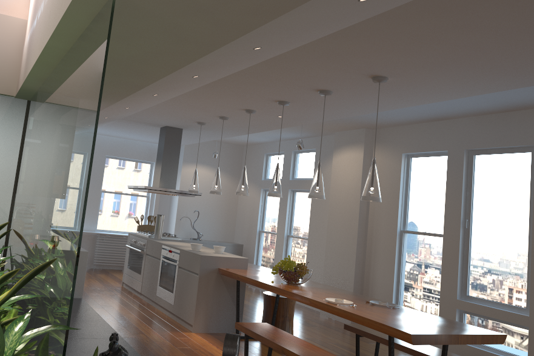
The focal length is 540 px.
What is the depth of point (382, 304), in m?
4.488
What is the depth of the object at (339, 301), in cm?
436.4
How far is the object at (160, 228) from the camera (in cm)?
775.5
